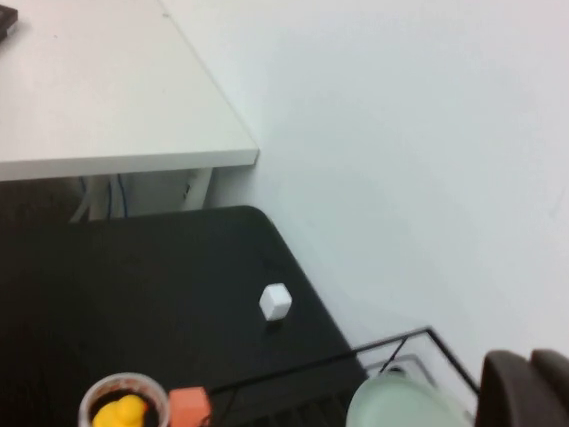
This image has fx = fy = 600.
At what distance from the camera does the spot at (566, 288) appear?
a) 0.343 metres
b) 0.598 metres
b
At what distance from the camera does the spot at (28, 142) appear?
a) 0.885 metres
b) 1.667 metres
a
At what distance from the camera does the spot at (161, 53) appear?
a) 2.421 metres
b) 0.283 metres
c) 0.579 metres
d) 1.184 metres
d
